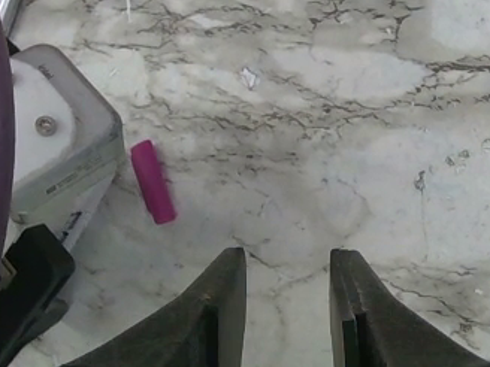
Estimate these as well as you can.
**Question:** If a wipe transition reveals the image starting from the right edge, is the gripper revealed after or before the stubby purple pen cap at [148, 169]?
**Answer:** Before

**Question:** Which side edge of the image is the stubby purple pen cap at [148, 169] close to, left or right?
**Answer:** Left

